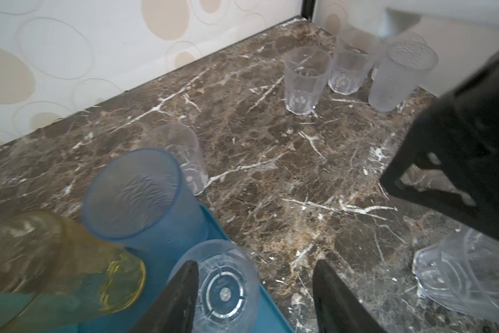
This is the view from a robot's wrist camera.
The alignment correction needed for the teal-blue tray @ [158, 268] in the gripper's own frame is 12.9 centimetres to the left and 14.9 centimetres down.
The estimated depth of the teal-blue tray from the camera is 26.2 centimetres.
